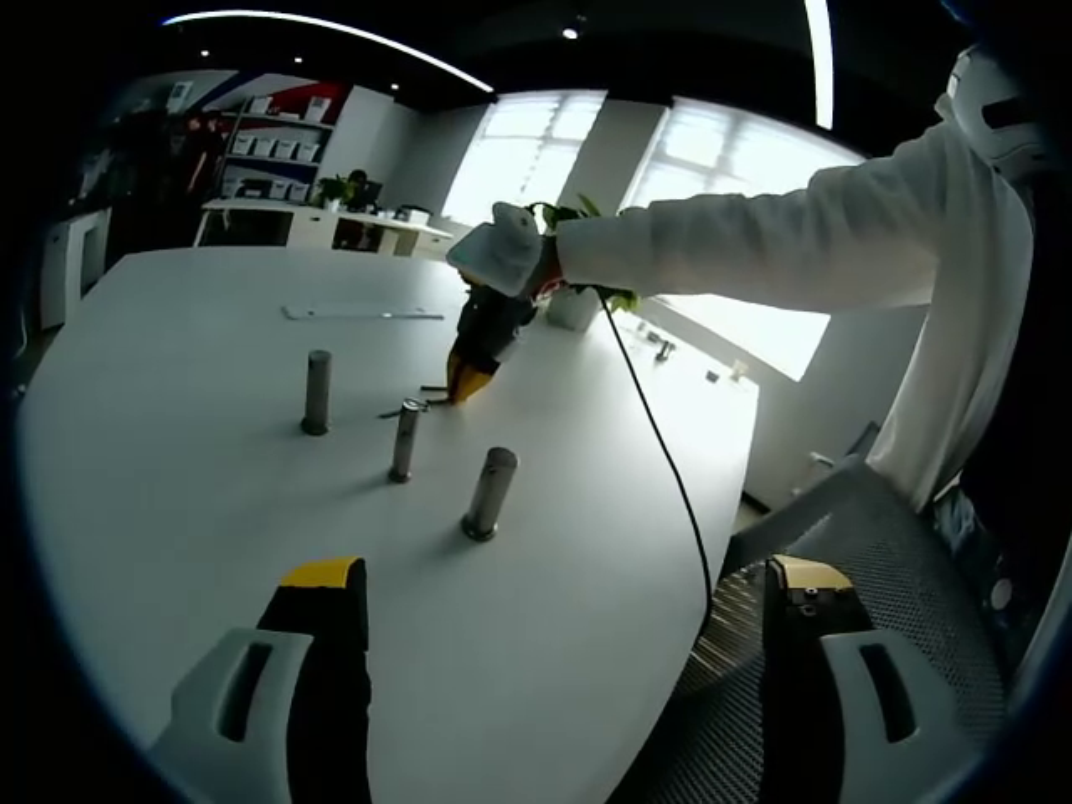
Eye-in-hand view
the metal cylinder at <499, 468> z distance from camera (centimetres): 20.1
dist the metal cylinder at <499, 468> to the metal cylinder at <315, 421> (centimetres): 16.2
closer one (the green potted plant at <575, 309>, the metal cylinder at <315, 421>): metal cylinder
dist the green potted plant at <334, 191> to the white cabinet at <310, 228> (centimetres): 60.3
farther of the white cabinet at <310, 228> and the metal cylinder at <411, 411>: white cabinet
